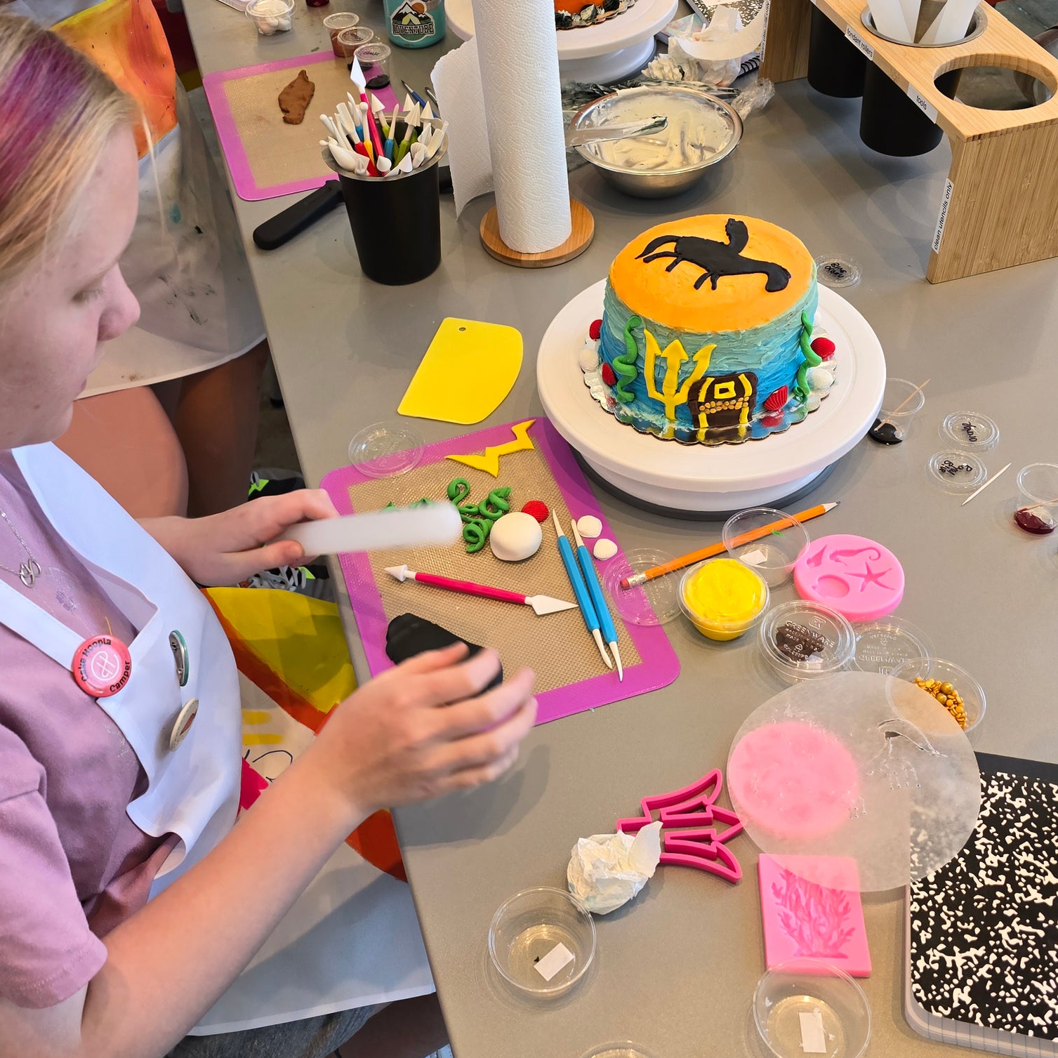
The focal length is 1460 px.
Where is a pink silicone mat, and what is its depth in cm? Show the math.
Location: (535, 576)
Endpoints: (338, 469), (649, 690)
Size in the image = √((649 - 338)² + (690 - 469)²) = 382 px
True size ≈ 30.0 cm
Depth = focal length × true size / size in the image = 1460 × 30.0 / 382 = 114.7 cm
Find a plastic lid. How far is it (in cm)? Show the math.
Location: (860, 765)
Endpoints: (731, 752), (980, 804)
Size in the image = √((980 - 731)² + (804 - 752)²) = 254 px
True size ≈ 17.4 cm
Depth = focal length × true size / size in the image = 1460 × 17.4 / 254 = 100.0 cm
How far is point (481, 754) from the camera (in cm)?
98.2
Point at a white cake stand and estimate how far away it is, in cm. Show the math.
Location: (711, 462)
Endpoints: (552, 421), (873, 421)
Size in the image = 873 - 552 = 321 px
True size ≈ 25.3 cm
Depth = focal length × true size / size in the image = 1460 × 25.3 / 321 = 115.1 cm
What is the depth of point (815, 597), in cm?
109.5
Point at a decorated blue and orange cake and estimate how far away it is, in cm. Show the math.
Location: (710, 333)
Endpoints: (581, 366), (814, 303)
Size in the image = √((814 - 581)² + (366 - 303)²) = 241 px
True size ≈ 18.8 cm
Depth = focal length × true size / size in the image = 1460 × 18.8 / 241 = 113.9 cm
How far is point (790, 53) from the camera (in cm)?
158.7
